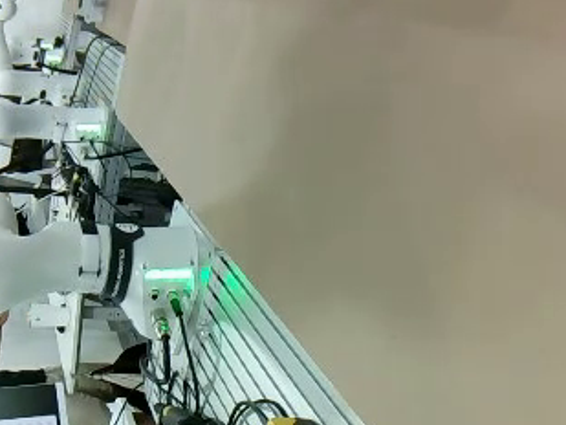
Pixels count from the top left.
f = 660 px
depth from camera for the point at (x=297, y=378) 0.751 metres.
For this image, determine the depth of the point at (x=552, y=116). 0.279 metres.
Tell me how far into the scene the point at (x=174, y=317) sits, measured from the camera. 1.060 metres.
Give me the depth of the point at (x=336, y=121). 0.452 metres.
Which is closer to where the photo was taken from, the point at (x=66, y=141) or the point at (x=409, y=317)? The point at (x=409, y=317).
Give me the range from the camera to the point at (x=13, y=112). 1.955 metres.
